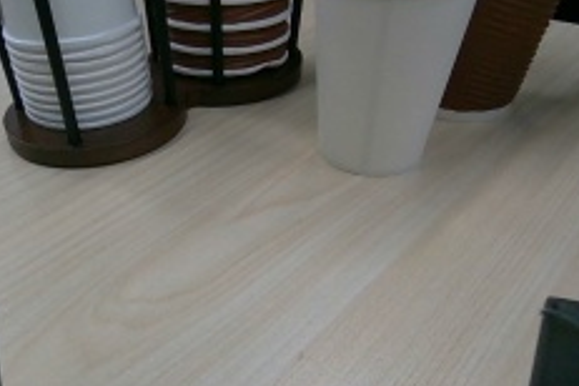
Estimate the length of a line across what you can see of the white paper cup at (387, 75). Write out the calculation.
True span ≈ 5.7 cm
Edges: (317, 75), (447, 75)
Apparent span = 447 - 317 = 130 px
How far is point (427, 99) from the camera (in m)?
0.25
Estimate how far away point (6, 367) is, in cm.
19.0
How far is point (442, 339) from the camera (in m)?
0.19
